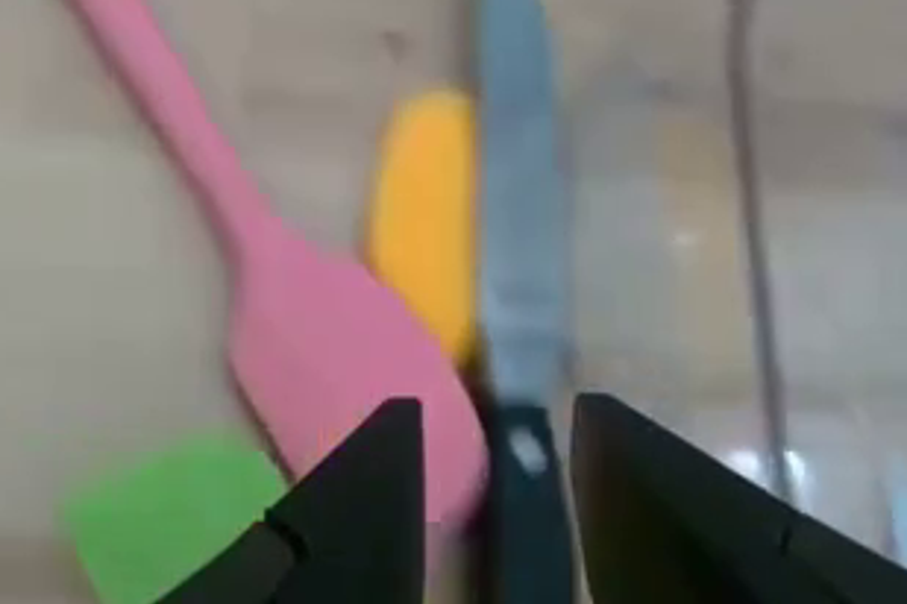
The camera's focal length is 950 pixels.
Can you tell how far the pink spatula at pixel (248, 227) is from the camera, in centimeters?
21.1 cm

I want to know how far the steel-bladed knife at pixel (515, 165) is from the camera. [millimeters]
233 mm

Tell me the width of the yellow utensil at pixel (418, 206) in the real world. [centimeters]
2.5 cm

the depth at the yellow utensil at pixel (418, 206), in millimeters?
223 mm

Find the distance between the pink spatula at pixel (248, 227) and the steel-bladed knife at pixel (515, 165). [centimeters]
6.7 cm

